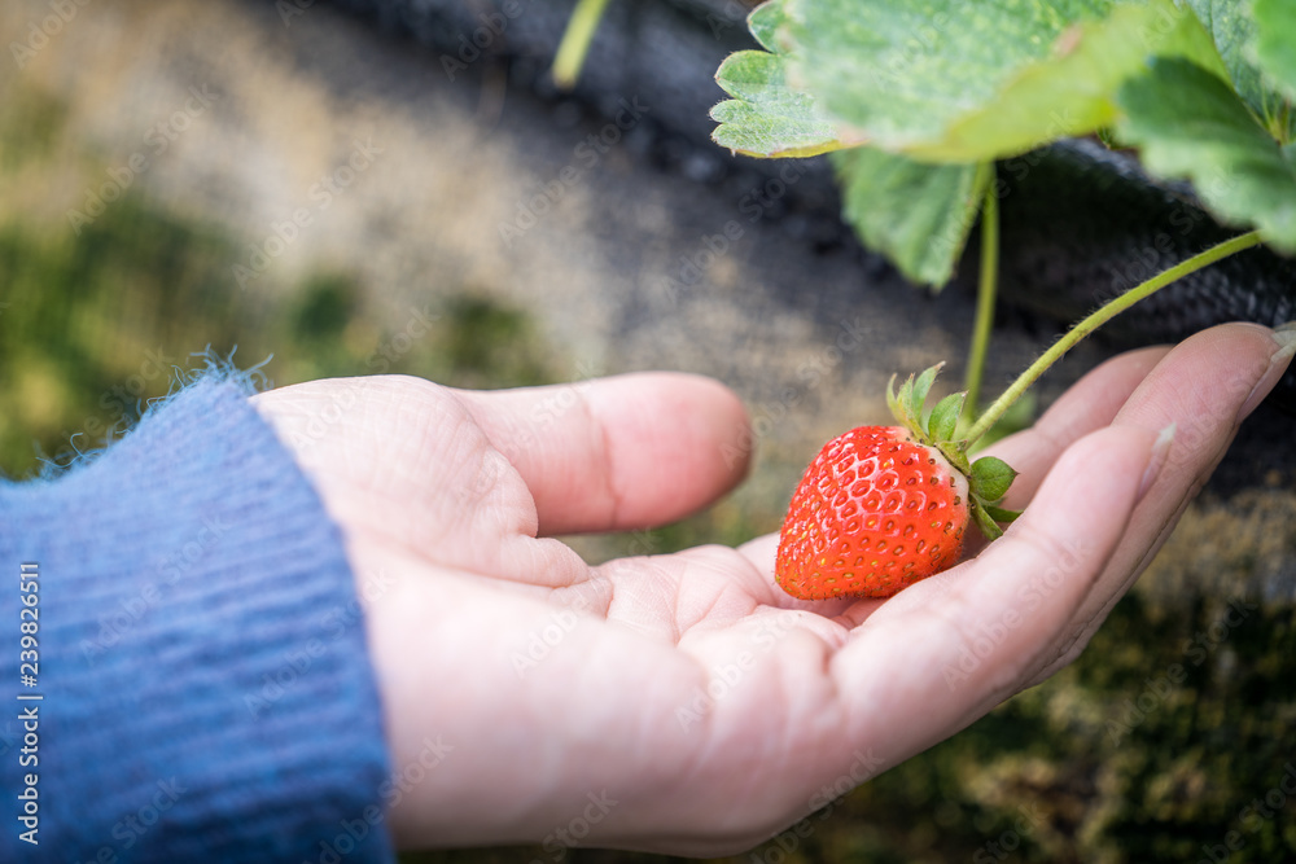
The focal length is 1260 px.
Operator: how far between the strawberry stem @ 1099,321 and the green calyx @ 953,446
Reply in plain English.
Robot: Somewhere around 2.6 cm.
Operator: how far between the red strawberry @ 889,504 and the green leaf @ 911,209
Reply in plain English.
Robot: Somewhere around 7.3 cm.
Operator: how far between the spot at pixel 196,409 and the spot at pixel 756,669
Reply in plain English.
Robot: Somewhere around 8.9 cm.
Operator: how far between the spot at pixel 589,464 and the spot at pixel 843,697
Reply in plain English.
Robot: Somewhere around 7.4 cm.
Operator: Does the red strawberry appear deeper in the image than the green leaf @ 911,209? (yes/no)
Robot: no
